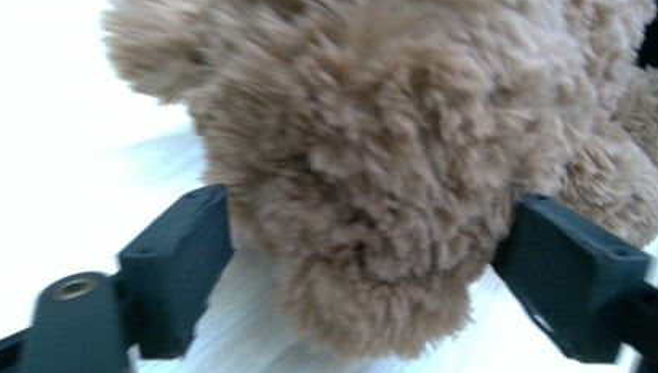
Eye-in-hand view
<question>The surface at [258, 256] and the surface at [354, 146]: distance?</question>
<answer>9.2 cm</answer>
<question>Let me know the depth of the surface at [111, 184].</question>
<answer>16.4 cm</answer>
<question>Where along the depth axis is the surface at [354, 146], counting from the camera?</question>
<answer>7.6 cm</answer>
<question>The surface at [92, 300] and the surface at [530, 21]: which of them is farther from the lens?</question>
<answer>the surface at [530, 21]</answer>
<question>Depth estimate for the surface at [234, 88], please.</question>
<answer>8.2 cm</answer>
